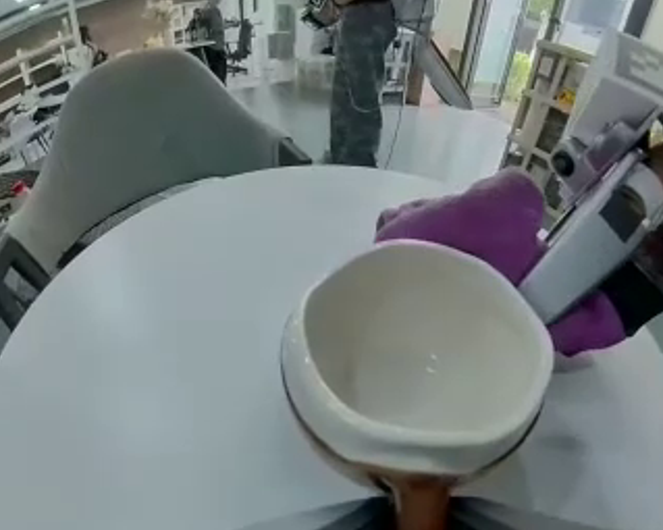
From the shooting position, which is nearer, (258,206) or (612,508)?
(612,508)

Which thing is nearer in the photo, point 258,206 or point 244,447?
point 244,447

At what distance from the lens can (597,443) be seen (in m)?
0.122

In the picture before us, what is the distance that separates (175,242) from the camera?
26.3 cm

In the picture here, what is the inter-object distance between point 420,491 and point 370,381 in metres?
0.047

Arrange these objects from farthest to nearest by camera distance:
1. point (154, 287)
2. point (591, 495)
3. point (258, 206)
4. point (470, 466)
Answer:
point (258, 206)
point (154, 287)
point (591, 495)
point (470, 466)

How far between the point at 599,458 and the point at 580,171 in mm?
183

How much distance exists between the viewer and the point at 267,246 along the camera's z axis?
0.258 m

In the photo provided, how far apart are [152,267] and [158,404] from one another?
0.384 ft

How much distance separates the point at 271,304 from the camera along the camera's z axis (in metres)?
0.213

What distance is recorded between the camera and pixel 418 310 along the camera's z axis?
4.71 inches

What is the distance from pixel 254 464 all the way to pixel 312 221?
0.655ft

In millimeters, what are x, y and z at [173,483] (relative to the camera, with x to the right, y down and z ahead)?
(-84, 100, 128)

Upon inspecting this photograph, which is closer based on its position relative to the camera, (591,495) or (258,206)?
(591,495)

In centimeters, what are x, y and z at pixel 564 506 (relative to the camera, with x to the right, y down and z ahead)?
(11.8, 12.2, 10.1)

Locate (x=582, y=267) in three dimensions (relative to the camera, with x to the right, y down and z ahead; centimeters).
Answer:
(11.4, -0.5, 11.8)

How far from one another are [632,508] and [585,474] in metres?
0.041

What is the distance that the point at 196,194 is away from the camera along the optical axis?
31.7cm

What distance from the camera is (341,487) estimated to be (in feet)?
0.410

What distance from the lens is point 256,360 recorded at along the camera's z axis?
0.597 feet

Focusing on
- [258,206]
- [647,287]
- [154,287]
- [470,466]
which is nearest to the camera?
[470,466]

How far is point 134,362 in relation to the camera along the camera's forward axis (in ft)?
0.588
